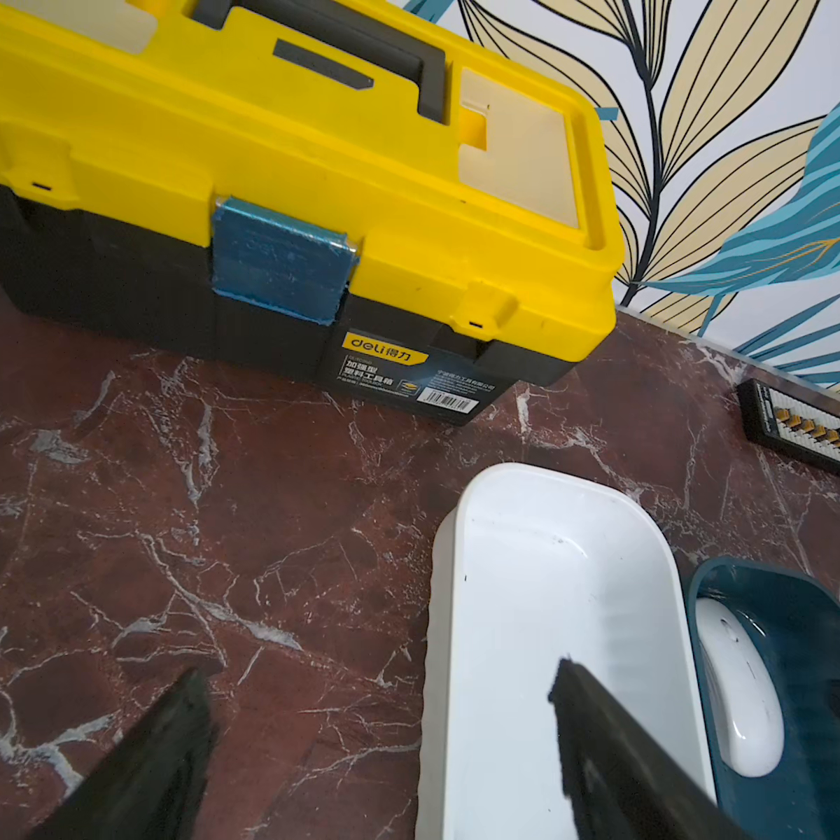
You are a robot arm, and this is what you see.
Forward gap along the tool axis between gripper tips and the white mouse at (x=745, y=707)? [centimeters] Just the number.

14.8

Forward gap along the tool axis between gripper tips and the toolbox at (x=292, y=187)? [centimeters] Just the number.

16.1

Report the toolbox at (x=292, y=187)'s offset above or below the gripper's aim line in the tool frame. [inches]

up 3.1

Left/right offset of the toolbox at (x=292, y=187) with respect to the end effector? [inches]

left 1.5

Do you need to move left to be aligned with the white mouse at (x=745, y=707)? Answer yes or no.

no

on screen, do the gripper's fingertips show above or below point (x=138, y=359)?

below

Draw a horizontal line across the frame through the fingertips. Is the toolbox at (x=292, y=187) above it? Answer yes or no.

yes

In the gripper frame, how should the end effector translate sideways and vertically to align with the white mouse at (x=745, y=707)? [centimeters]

right 25.8, down 23.4

